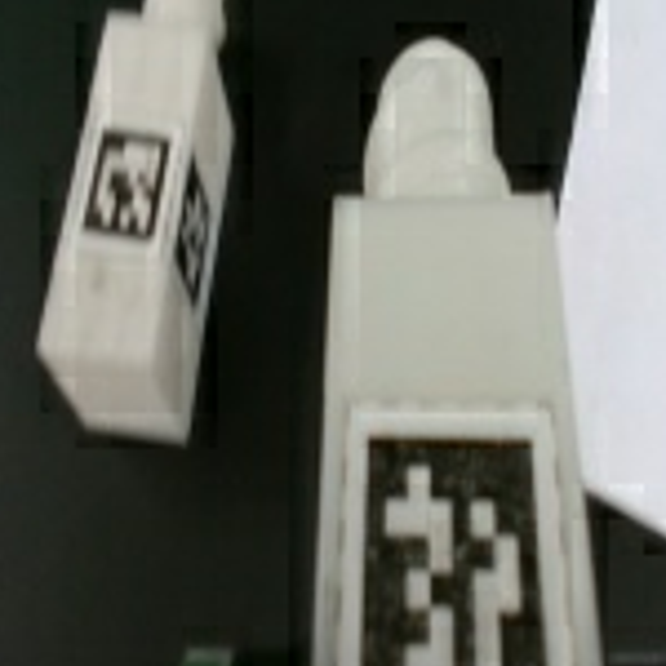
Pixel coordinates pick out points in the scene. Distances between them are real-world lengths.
measured distance the spot at pixel (x=623, y=55) to the spot at pixel (x=299, y=601): 14.4 centimeters
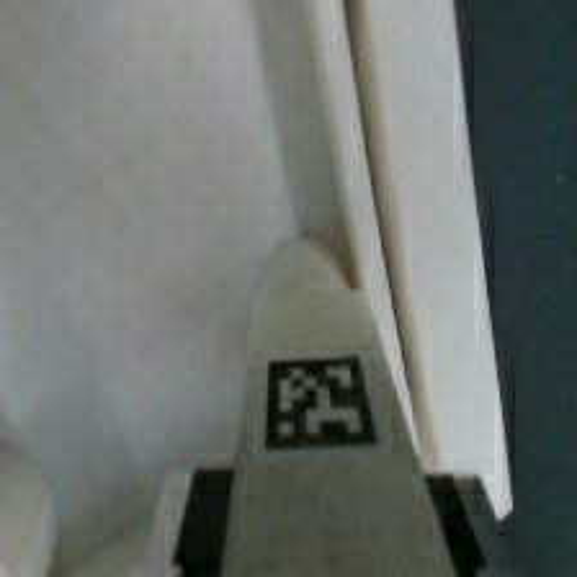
measured distance the spot at pixel (x=480, y=150) to the spot at pixel (x=524, y=390): 5.6 centimeters
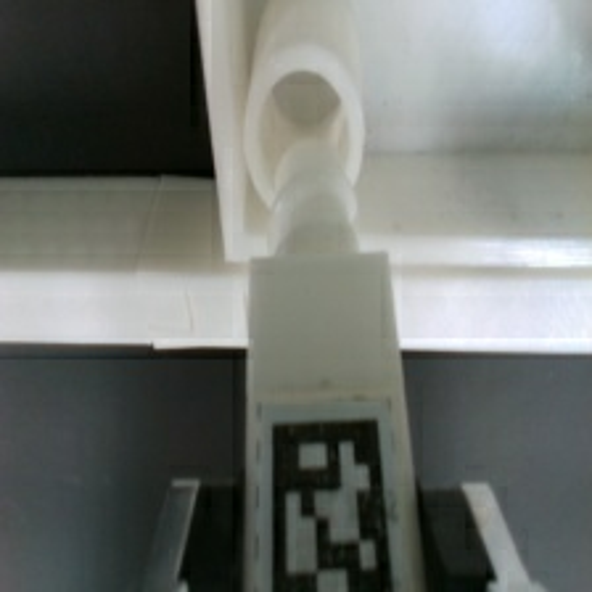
measured distance the spot at pixel (x=207, y=218) to the spot at pixel (x=466, y=455): 15.9 centimeters
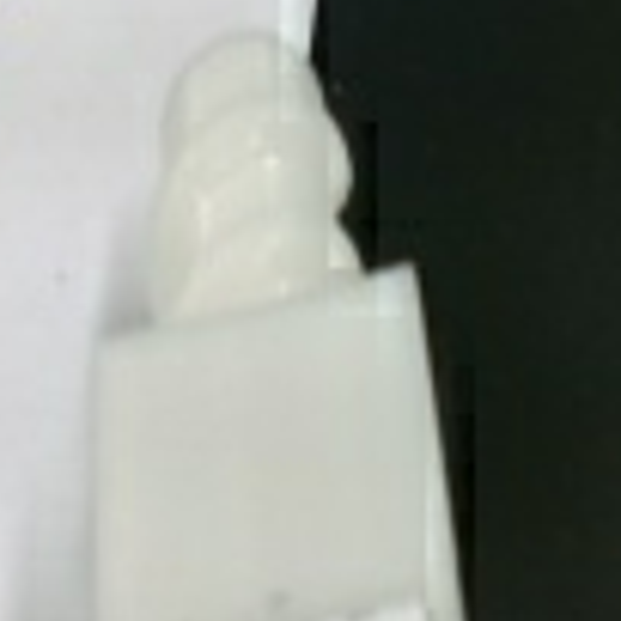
measured distance the spot at pixel (x=453, y=380) to the spot at pixel (x=130, y=179): 4.8 centimeters
